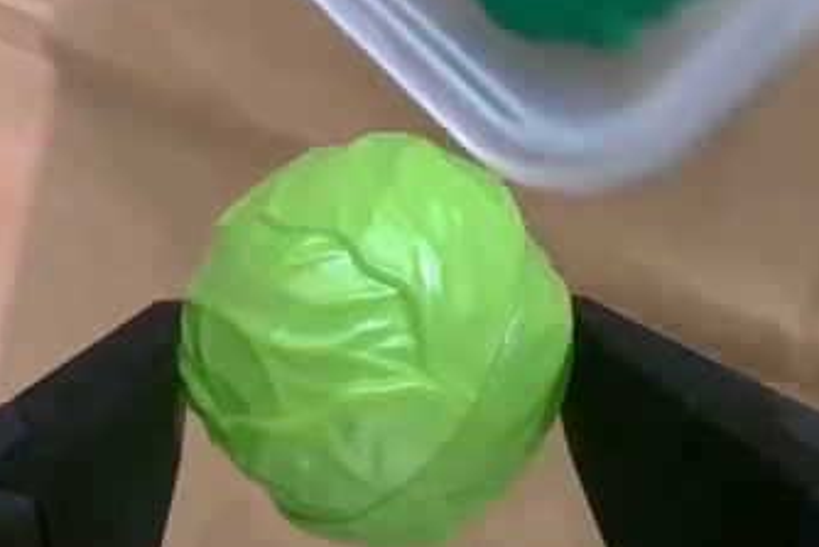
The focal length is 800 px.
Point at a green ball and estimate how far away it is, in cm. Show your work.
Location: (378, 320)
Edge pixels: (238, 467), (518, 213)
Size in the image = sqrt((518 - 238)^2 + (467 - 213)^2) = 378 px
Actual size: about 4.4 cm
Depth = focal length * actual size / size in the image = 800 * 4.4 / 378 = 9.3 cm
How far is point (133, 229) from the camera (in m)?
0.268
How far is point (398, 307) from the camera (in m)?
0.086
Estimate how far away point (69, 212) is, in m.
0.282
